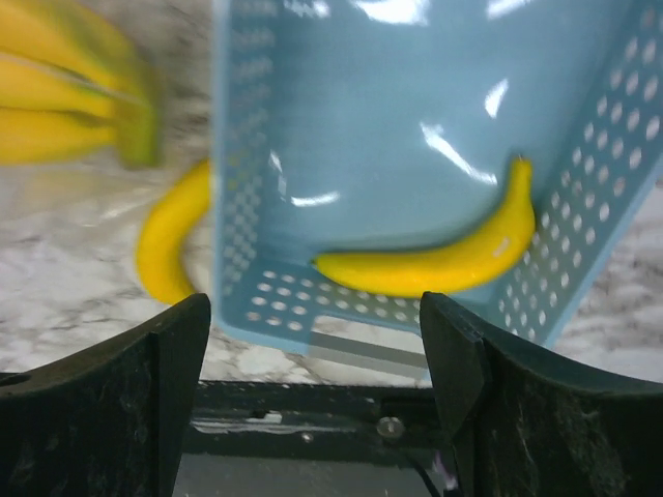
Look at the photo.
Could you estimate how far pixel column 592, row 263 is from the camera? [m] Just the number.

0.219

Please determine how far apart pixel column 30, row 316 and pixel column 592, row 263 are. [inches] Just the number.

19.1

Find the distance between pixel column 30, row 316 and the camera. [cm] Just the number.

40.5

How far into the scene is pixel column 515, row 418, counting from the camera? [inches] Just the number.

3.0

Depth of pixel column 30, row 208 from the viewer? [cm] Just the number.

33.7

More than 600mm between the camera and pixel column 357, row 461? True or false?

False.

